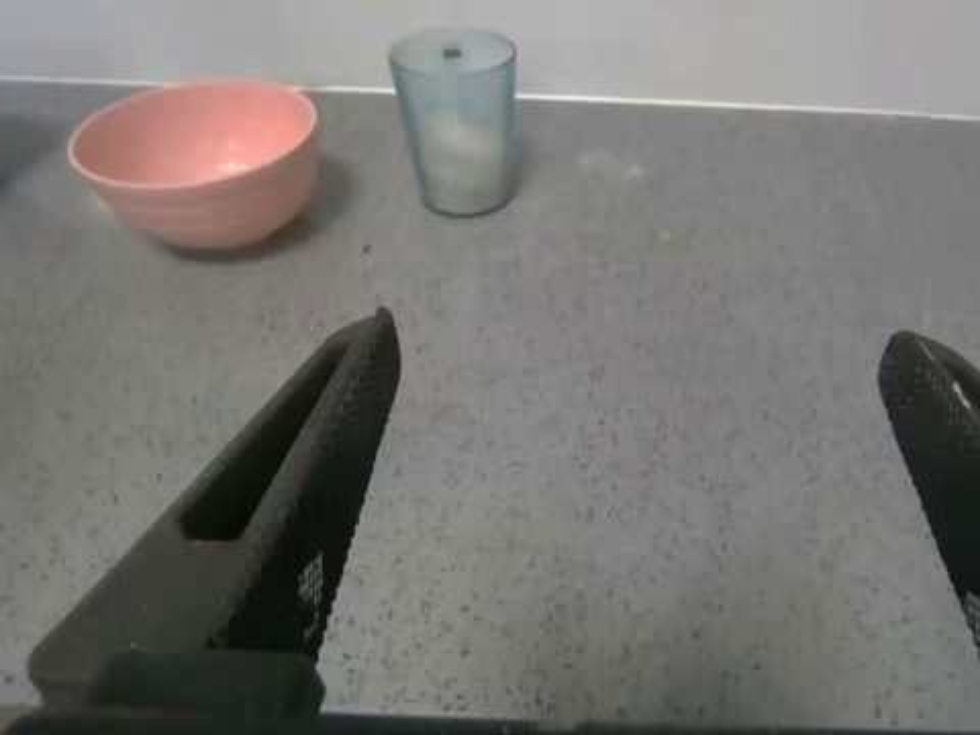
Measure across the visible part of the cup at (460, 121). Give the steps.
Physical size ~ 7.6 cm
Endpoints: (402, 123), (514, 121)
Size in pixels = sqrt((514 - 402)**2 + (123 - 121)**2) = 112 px
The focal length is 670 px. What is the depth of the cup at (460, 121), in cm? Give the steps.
Depth = focal length * physical size / size in pixels = 670 * 7.6 / 112 = 45.5 cm
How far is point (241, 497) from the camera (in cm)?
8.4
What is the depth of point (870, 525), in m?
0.317
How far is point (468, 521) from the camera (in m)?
0.312
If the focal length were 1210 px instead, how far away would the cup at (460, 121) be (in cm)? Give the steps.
Depth = focal length * physical size / size in pixels = 1210 * 7.6 / 112 = 82.1 cm
